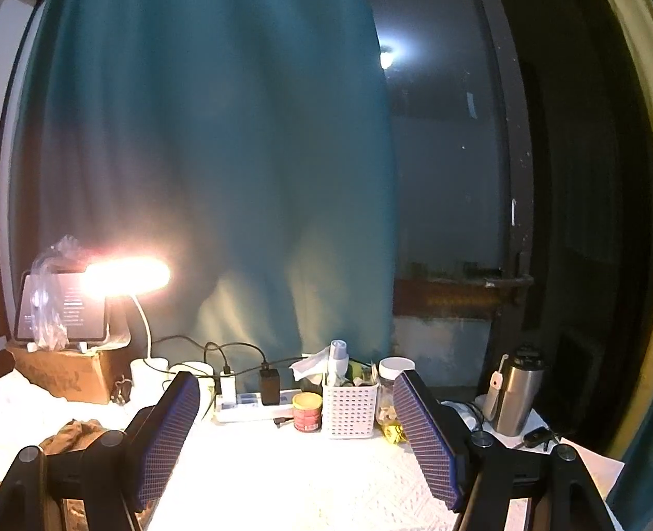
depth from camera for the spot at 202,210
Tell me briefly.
It's about 0.537 m away.
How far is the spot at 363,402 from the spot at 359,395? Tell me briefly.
About 0.017 m.
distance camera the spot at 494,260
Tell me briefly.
Looks like 0.623 m.
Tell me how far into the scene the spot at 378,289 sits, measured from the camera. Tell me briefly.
The depth is 0.527 m.
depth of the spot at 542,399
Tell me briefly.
Roughly 0.535 m from the viewpoint.
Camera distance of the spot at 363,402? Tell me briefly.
0.511 m.
